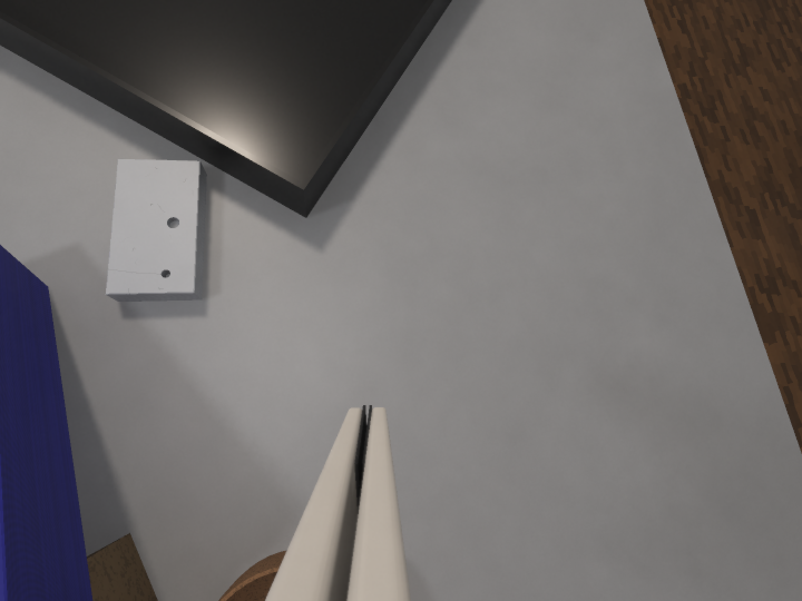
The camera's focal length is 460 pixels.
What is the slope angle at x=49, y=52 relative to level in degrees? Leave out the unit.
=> 89
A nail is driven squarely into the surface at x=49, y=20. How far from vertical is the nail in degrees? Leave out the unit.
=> 0
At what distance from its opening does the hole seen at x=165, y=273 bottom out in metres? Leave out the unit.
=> 0.007
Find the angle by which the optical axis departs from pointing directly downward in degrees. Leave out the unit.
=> 17
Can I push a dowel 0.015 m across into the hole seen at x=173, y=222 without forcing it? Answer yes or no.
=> No.
